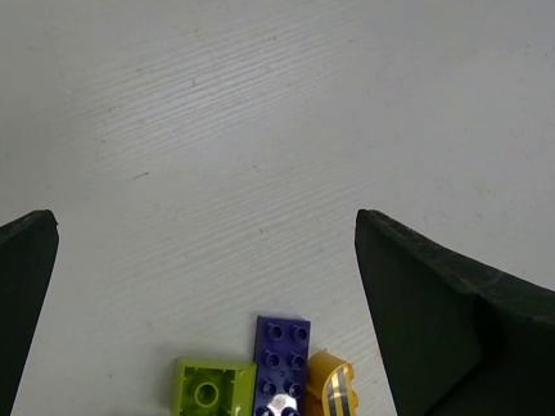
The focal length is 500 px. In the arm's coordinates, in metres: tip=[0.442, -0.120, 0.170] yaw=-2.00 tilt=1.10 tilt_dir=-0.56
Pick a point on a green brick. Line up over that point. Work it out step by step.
Green brick: pixel (213, 389)
Where the gripper would land: (149, 243)
Offset right in the image ~ 0.036 m
Offset up in the image ~ -0.080 m
Image right, in the arm's axes = (cos(yaw), sin(yaw)) = (cos(-2.00), sin(-2.00)) = (-0.416, -0.909)
Image up, in the arm's axes = (-sin(yaw), cos(yaw)) = (0.909, -0.416)
Move = offset right * image right + offset up * image up = 0.036 * (-0.416, -0.909) + (-0.080) * (0.909, -0.416) = (-0.088, 0.001) m
Target = tip + move = (0.442, -0.120) + (-0.088, 0.001) = (0.354, -0.119) m
Length of the move = sqrt((-0.088)**2 + 0.001**2) = 0.088 m
Already lined up (within 0.02 m)? 0.088 >= 0.02, so no
